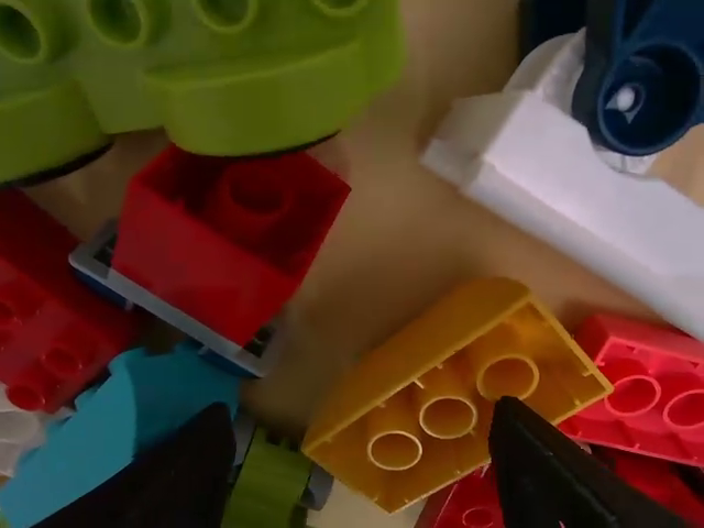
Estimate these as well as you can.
Question: gripper-frame offset to the red sloped brick near column 224, row 248? [mm] No need to be exact. Answer in JSON. Use signs: + is right and up and forward.
Answer: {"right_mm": -24, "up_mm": 43, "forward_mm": -2}

Question: Operator question: how far should I jog the arm left/right and up/down to center on the yellow-orange brick near column 444, row 396? [mm] No need to be exact. Answer in JSON. Positive means right and up.
Answer: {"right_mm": 18, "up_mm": 7}

